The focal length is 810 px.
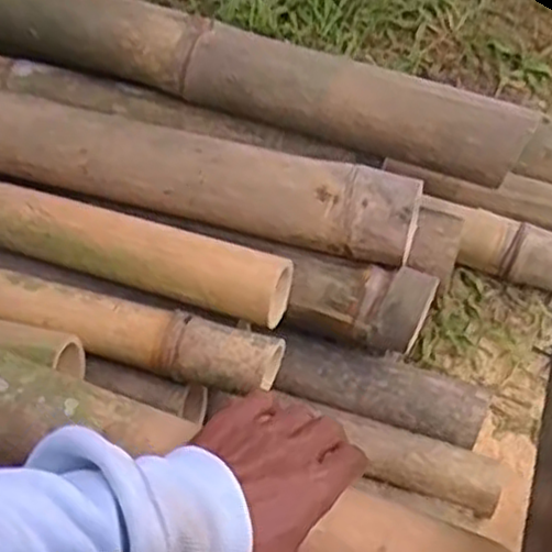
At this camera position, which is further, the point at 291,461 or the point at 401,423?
the point at 401,423

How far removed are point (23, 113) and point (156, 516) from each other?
0.362 m

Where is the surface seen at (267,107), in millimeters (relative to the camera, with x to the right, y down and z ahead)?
(-8, -134, 660)

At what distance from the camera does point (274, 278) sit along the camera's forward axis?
1.835 feet

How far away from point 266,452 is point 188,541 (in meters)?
0.081

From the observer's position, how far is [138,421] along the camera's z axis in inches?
18.65

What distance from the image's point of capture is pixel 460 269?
2.427 ft

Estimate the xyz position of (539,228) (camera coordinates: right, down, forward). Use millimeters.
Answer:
(223, -39, 719)

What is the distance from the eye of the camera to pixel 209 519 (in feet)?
1.256

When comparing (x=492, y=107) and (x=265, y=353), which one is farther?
(x=492, y=107)

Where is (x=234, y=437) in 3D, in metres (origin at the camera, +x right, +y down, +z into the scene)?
(-0.023, 0.090, 0.443)

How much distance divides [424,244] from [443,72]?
300 mm

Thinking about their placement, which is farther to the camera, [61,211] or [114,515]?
[61,211]

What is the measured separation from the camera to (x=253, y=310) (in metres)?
0.562

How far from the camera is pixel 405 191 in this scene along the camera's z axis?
1.878ft

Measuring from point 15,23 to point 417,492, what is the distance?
1.654ft

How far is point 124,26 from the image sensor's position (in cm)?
66.7

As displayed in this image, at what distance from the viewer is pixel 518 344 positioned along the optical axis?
2.336 feet

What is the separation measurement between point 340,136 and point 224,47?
0.378 feet

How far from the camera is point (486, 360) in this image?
27.83 inches

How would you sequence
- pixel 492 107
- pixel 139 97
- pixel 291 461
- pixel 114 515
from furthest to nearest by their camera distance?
pixel 139 97, pixel 492 107, pixel 291 461, pixel 114 515

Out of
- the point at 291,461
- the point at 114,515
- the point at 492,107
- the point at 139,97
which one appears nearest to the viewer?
the point at 114,515

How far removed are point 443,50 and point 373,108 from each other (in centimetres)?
26.9
